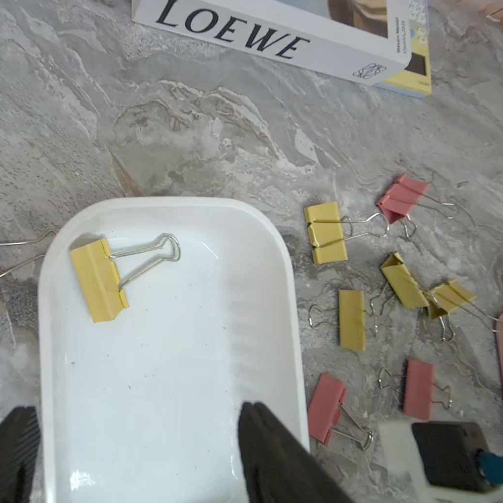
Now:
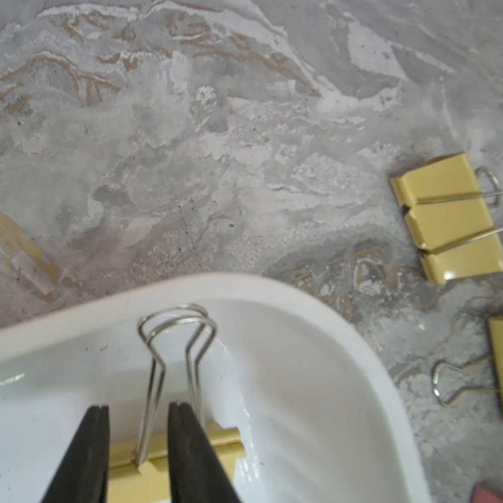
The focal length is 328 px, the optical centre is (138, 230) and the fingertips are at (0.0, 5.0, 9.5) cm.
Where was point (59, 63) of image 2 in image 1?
[164, 106]
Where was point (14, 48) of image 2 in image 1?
[145, 93]
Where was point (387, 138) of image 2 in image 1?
[305, 188]
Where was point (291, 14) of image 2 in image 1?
[271, 117]
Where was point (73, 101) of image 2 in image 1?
[166, 126]
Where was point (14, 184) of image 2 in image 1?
[133, 157]
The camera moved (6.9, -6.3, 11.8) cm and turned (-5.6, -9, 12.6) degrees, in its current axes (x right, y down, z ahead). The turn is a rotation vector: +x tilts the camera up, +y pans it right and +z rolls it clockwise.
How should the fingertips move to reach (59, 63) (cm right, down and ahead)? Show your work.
Match in image 1: (164, 106)
Lens distortion: small
With the camera's turn undone = (164, 106) rotated by (5.6, 9, -12.6) degrees = (185, 56)
Parallax in x = 185 - 59 = 126 px
Pixels from centre = 185 - 138 = 47 px
Depth = (focal length * move right - pixels from centre * move ahead) / parallax = (328 * 6.9 - 47 * 11.8) / 126 = (2263.2 - 554.6) / 126 = 1708.6 / 126 = 13.6 cm
Right of the camera: about -3.2 cm
Down from the camera: about -6.5 cm
From the fingertips = (right, down, depth) - fingertips = (-3.2, -6.5, 13.6) - (0.0, 5.0, 9.5) = (-3.2, -11.5, 4.1) cm
Between the fingers? no
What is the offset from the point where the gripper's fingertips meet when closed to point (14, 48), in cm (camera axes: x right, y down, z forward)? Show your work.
Match in image 1: (145, 93)
Lens distortion: small
With the camera's turn undone = (145, 93) rotated by (5.6, 9, -12.6) degrees = (163, 48)
Parallax in x = 163 - 14 = 149 px
Pixels from centre = 163 - 138 = 25 px
Depth = (focal length * move right - pixels from centre * move ahead) / parallax = (328 * 6.9 - 25 * 11.8) / 149 = (2263.2 - 295) / 149 = 1968.2 / 149 = 13.2 cm
Right of the camera: about -5.0 cm
Down from the camera: about -6.9 cm
From the fingertips = (right, down, depth) - fingertips = (-5.0, -6.9, 13.2) - (0.0, 5.0, 9.5) = (-5.0, -11.9, 3.7) cm
Between the fingers? no
